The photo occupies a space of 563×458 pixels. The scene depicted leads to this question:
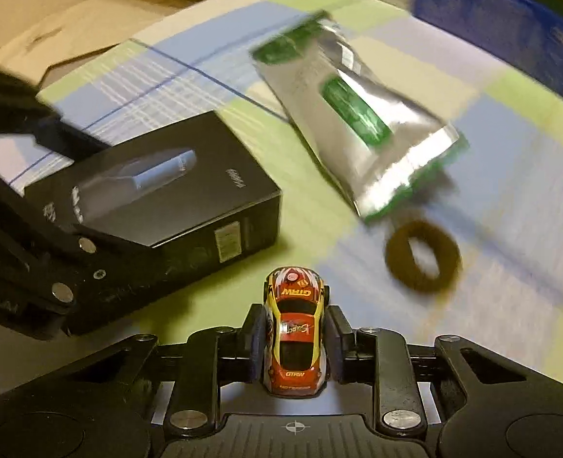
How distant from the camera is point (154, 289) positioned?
0.529 ft

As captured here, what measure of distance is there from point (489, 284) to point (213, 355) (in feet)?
0.543

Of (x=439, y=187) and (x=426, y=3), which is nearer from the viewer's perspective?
(x=439, y=187)

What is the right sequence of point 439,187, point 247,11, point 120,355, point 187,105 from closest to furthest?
point 120,355 → point 439,187 → point 187,105 → point 247,11

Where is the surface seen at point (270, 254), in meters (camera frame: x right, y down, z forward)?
(-0.006, 0.013, 0.191)

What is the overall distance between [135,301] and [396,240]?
0.134 meters

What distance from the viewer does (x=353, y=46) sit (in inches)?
12.82

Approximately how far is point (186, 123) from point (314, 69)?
0.098m

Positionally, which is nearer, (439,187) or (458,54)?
(439,187)

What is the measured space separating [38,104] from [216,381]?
16.0cm

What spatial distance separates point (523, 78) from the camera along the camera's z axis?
12.58 inches

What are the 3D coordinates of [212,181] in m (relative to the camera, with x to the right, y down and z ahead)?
(-0.032, -0.021, 0.164)

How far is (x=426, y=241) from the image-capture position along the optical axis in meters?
0.185

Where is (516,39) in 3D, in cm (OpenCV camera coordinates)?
(26.0, -21.3, 30.5)

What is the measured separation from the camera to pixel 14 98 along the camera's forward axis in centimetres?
12.9

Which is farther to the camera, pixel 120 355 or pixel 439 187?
pixel 439 187

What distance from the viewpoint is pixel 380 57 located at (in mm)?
315

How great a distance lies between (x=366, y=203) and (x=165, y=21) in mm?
337

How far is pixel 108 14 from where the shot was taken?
3.412 ft

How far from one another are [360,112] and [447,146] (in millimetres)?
56

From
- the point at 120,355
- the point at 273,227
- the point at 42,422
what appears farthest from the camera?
the point at 273,227

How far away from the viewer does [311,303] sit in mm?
135

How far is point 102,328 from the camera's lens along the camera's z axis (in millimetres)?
160
